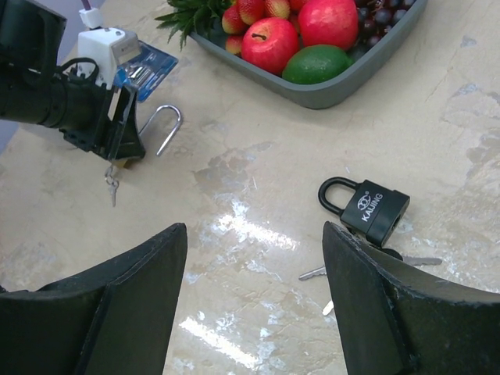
[request] Suppose a sheet of paper hides the photo's left half. Would most of the black padlock be hidden?
(A) no
(B) yes
[reply] A
[request] If you pull the black padlock toward the centre of the photo, on which side of it are you, left or right?
(A) right
(B) left
[reply] B
[request] If the robot turns its camera a little to the left, does the blue blister pack move toward the middle of the view?
(A) no
(B) yes
[reply] B
[request] To touch the black padlock, would the camera have to travel farther than the blue blister pack is from it?
(A) yes
(B) no
[reply] B
[request] Which of the blue blister pack or the black padlock leaves more empty space between itself and the bottom of the image?
(A) the black padlock
(B) the blue blister pack
[reply] B
